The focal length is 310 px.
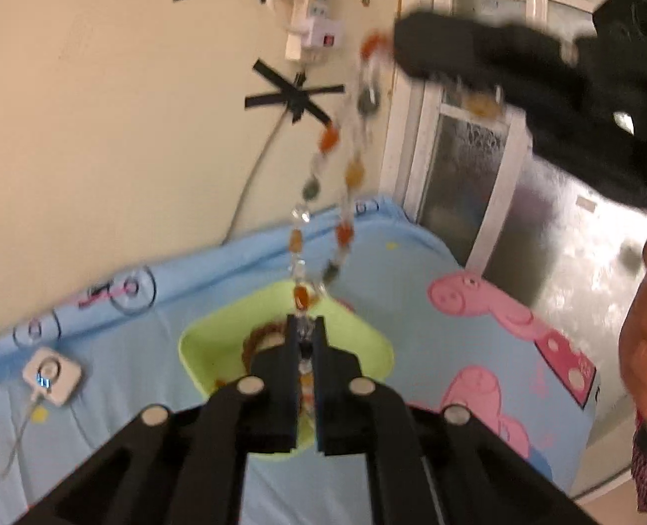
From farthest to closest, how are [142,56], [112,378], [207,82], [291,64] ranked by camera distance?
[291,64]
[207,82]
[112,378]
[142,56]

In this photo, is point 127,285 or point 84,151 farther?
point 127,285

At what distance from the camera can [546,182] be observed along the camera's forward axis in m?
0.422

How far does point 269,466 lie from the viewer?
0.767 feet

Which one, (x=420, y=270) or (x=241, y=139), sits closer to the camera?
(x=241, y=139)

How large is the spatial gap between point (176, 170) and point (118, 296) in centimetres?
18.2

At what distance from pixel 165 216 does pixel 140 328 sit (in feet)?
0.503

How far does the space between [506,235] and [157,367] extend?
23.97 inches

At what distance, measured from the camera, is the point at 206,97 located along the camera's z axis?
325mm

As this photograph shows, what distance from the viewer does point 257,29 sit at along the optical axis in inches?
12.34

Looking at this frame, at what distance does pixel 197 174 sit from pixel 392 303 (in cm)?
32.2

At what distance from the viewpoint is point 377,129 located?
57.5cm

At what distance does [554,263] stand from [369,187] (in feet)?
1.374

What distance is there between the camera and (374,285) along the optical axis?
45.4cm

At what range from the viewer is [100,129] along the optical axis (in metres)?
0.253

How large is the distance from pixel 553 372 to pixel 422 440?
41.4cm

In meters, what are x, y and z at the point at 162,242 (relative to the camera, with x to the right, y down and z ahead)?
(-0.222, -0.027, 0.384)

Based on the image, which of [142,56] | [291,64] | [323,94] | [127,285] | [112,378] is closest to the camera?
[142,56]

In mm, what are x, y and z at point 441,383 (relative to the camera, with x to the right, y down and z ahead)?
(139, 141, 323)

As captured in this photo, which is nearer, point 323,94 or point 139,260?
point 139,260

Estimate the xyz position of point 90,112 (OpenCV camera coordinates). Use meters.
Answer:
(-0.251, -0.164, 0.234)

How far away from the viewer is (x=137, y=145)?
29.6 cm

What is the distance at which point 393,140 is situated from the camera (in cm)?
60.0
